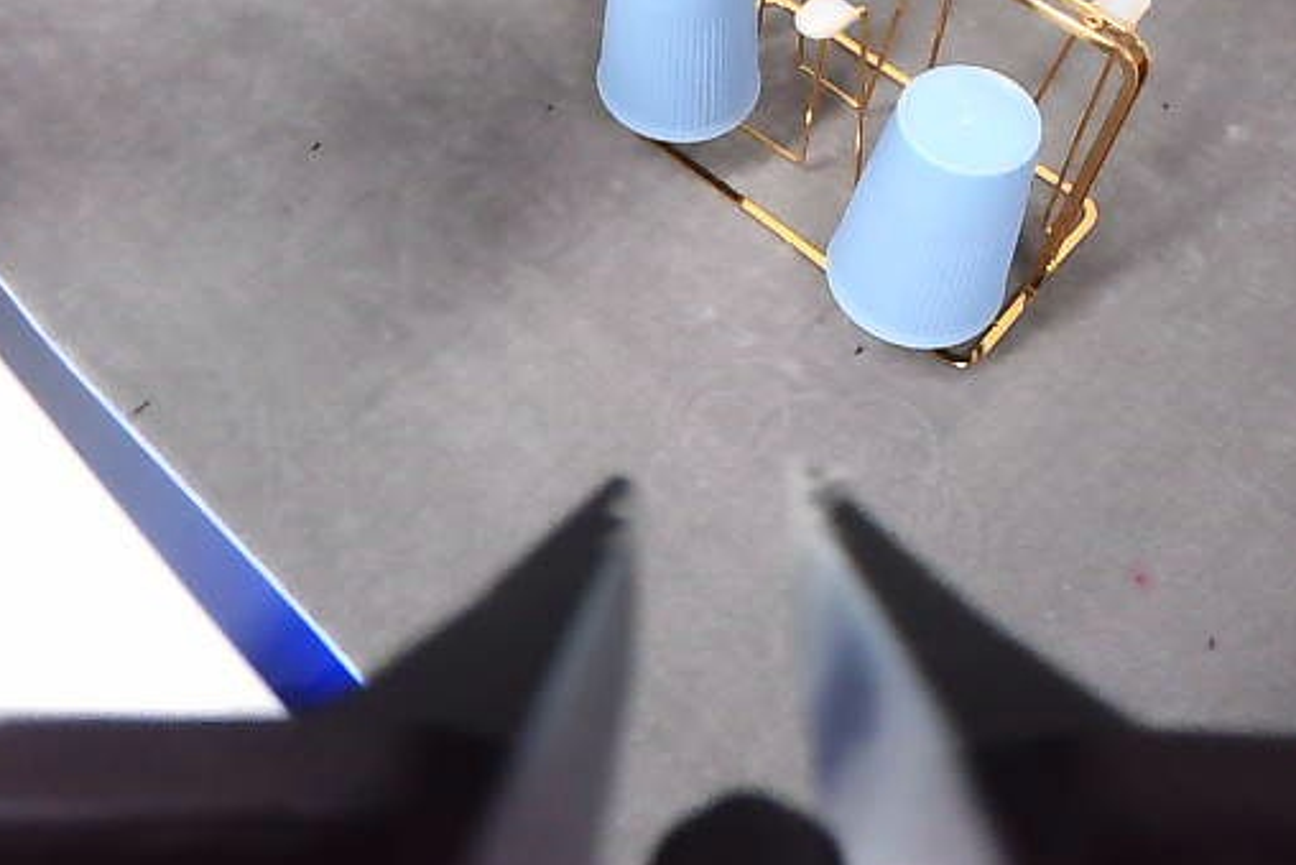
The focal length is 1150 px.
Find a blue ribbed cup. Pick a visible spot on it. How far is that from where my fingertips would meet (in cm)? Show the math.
Where the fingertips would meet: at (731, 501), depth ≈ 13.4 cm
Blue ribbed cup: at (679, 14), depth ≈ 49.8 cm
Ahead = object depth - fingertip depth = 49.8 - 13.4 = 36.4 cm
Right of the fingertips ≈ -2.3 cm
Down from the fingertips ≈ -14.1 cm
Total distance = √(ahead² + right² + down²) = √(36.4² + (-2.3)² + (-14.1)²) = 39.1 cm
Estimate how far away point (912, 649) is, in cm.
9.0
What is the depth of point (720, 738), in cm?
46.0
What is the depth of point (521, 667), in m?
0.085
